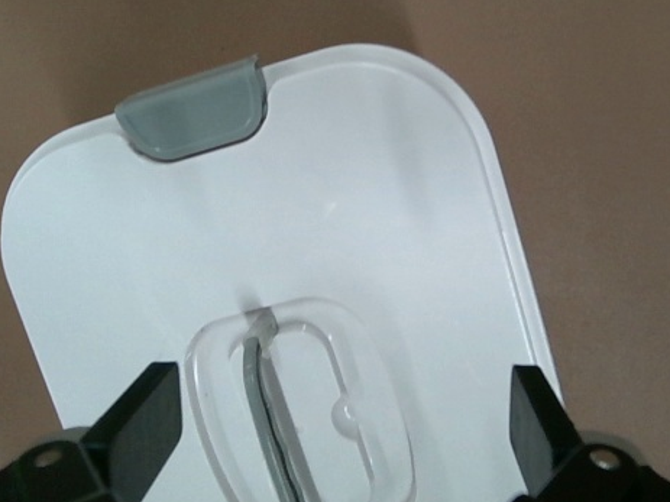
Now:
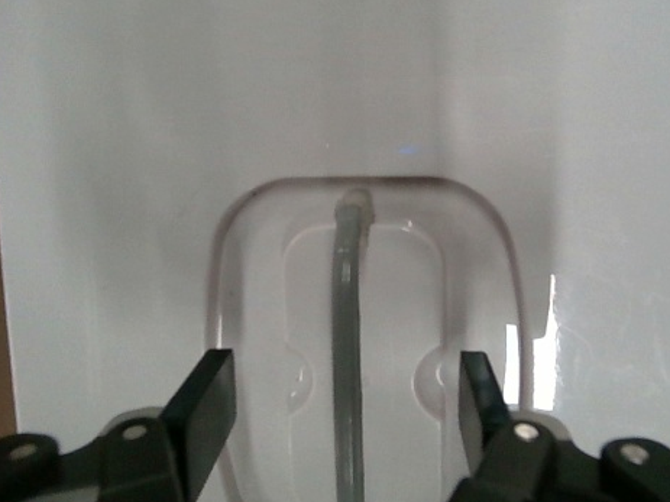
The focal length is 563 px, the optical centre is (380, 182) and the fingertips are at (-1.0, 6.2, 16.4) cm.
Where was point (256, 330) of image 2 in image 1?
[226, 412]
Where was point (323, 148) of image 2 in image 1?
[233, 296]
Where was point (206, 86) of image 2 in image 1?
[150, 275]
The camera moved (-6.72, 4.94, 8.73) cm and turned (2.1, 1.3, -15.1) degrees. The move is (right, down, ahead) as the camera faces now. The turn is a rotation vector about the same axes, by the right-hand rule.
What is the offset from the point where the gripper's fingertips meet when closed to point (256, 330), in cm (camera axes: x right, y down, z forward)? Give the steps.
In image 1: (226, 412)
Lens distortion: small
Corrected for the turn = (226, 412) rotated by (-2.1, -1.3, 15.1) degrees = (151, 387)
Parallax in x = 151 - 256 = -105 px
Pixels from centre = 151 - 380 = -229 px
Depth = (focal length * move right - pixels from centre * move ahead) / parallax = (563 * (-6.72) - (-229) * 8.73) / (-105) = (-3783.36 - (-1999.17)) / (-105) = -1784.19 / (-105) = 17.0 cm
Right of the camera = (x - centre x) * depth / focal length = (256 - 380) * 17.0 / 563 = -3.7 cm
Down from the camera = (y - centre y) * depth / focal length = (330 - 182) * 17.0 / 563 = 4.5 cm
From the fingertips = (right, down, depth) - fingertips = (-3.7, 4.5, 17.0) - (-1.0, 6.2, 16.4) = (-2.7, -1.7, 0.6) cm
Between the fingers? maybe
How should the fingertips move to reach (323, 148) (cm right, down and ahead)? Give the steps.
In image 1: (233, 296)
Lens distortion: small
Corrected for the turn = (233, 296) rotated by (-2.1, -1.3, 15.1) degrees = (191, 274)
Parallax in x = 191 - 323 = -132 px
Pixels from centre = 191 - 380 = -189 px
Depth = (focal length * move right - pixels from centre * move ahead) / parallax = (563 * (-6.72) - (-189) * 8.73) / (-132) = (-3783.36 - (-1649.97)) / (-132) = -2133.39 / (-132) = 16.2 cm
Right of the camera = (x - centre x) * depth / focal length = (323 - 380) * 16.2 / 563 = -1.6 cm
Down from the camera = (y - centre y) * depth / focal length = (148 - 182) * 16.2 / 563 = -1.0 cm
From the fingertips = (right, down, depth) - fingertips = (-1.6, -1.0, 16.2) - (-1.0, 6.2, 16.4) = (-0.6, -7.2, -0.2) cm
Between the fingers? no
